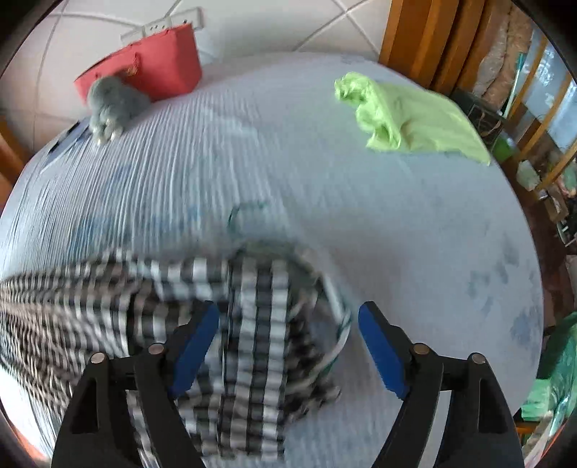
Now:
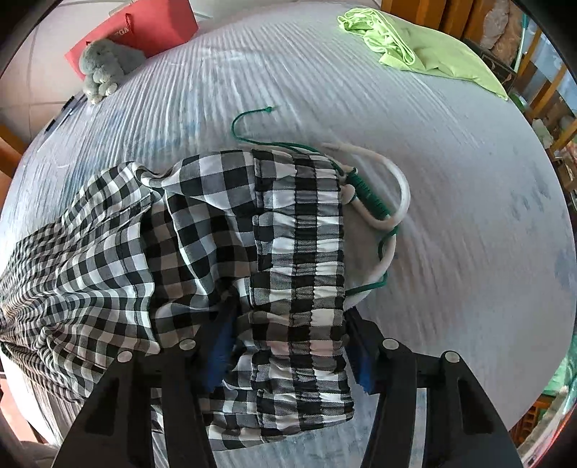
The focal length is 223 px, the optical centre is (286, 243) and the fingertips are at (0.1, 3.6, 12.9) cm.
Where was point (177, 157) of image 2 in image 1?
[181, 245]
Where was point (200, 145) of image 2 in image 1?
[201, 236]
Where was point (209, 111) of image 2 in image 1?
[209, 197]
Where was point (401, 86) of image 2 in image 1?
[383, 175]
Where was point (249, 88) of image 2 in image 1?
[245, 172]
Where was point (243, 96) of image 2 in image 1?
[240, 182]
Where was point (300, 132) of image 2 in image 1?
[285, 234]
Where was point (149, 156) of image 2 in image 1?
[156, 234]
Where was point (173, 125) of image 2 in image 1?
[177, 205]
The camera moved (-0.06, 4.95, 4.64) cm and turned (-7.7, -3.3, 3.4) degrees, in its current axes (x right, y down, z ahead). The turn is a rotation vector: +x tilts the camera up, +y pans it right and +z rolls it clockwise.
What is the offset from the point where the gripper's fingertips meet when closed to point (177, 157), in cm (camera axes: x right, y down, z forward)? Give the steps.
Match in image 1: (181, 245)
Lens distortion: too large to triangulate
Depth ≈ 16.1 cm
Right of the camera ≈ -9.1 cm
Down from the camera ≈ -7.2 cm
From the fingertips = (right, down, depth) - fingertips = (-9.1, -7.2, 16.1) - (0.1, 3.6, 12.9) = (-9.2, -10.8, 3.2) cm
Would the fingertips close on that exact spot? no
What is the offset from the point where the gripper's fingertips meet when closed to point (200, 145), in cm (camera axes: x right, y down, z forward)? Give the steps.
Match in image 1: (201, 236)
Lens distortion: too large to triangulate
Depth ≈ 16.1 cm
Right of the camera ≈ -7.1 cm
Down from the camera ≈ -8.1 cm
From the fingertips = (right, down, depth) - fingertips = (-7.1, -8.1, 16.1) - (0.1, 3.6, 12.9) = (-7.2, -11.7, 3.2) cm
Would the fingertips close on that exact spot? no
